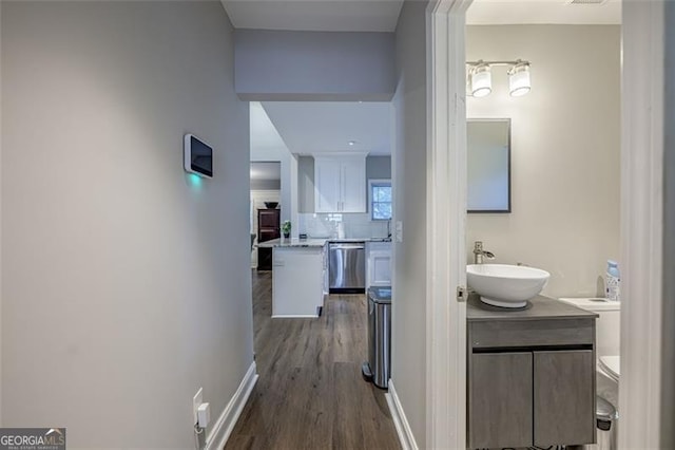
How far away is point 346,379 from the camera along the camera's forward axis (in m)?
2.32

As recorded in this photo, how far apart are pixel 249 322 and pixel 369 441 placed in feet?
3.66

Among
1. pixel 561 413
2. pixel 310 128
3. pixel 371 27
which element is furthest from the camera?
pixel 310 128

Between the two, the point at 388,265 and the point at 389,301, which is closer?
the point at 389,301

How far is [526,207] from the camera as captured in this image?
1.89 metres

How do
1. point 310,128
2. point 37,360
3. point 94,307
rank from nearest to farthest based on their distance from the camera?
point 37,360
point 94,307
point 310,128

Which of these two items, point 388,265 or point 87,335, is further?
point 388,265

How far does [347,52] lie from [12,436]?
7.18 feet

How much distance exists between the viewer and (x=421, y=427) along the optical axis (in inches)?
54.6

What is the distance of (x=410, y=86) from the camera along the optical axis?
1.56m

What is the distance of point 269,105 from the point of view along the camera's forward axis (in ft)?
9.86

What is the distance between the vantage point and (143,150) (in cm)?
100

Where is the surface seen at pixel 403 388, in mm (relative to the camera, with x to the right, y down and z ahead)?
(377, 931, 1732)

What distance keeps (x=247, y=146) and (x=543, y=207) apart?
6.65ft

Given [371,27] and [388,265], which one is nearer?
[371,27]

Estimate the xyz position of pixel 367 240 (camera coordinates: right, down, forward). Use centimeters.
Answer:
(49, 25, 496)

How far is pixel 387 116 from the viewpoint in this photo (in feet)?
11.1

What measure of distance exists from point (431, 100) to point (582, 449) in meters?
1.89

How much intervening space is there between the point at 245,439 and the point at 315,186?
4.29 m

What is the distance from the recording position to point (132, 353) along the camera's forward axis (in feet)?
3.08

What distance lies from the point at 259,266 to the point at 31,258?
25.2 feet

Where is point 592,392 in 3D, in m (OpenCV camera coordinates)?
(1.14, 0.75, 1.35)

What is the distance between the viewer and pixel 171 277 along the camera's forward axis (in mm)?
1167
